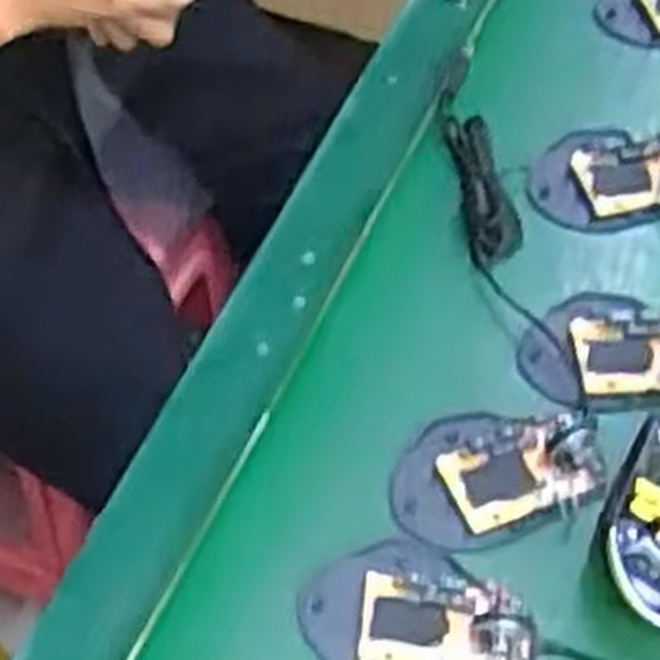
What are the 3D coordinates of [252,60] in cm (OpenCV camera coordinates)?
(-6.6, -22.2, 107.4)

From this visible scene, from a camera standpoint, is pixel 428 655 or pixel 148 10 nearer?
pixel 428 655

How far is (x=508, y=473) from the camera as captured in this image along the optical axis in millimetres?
642

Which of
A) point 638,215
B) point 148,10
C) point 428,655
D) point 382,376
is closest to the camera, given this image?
point 428,655

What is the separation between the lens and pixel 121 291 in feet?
3.261

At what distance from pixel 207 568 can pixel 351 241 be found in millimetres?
216

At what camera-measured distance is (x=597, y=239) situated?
0.743 metres

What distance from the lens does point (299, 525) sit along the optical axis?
625mm

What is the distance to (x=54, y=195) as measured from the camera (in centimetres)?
95.9

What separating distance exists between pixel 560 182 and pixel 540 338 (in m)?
0.111

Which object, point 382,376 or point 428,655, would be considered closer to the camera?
point 428,655

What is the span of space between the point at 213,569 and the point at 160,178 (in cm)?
51.6

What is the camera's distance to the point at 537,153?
2.508 feet

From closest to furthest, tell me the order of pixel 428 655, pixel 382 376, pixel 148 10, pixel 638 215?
pixel 428 655, pixel 382 376, pixel 638 215, pixel 148 10

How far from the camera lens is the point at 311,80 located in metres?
1.090

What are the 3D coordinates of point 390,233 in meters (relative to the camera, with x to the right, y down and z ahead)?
(0.034, -0.054, 0.736)

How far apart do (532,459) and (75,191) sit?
0.466 m

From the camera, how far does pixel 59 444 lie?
3.603 feet

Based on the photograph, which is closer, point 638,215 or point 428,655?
point 428,655

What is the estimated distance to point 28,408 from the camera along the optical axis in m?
1.072

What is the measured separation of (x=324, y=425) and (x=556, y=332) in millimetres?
139

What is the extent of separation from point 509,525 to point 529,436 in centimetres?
4.9

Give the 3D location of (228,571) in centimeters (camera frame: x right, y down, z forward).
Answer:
(-5.0, 11.8, 60.7)
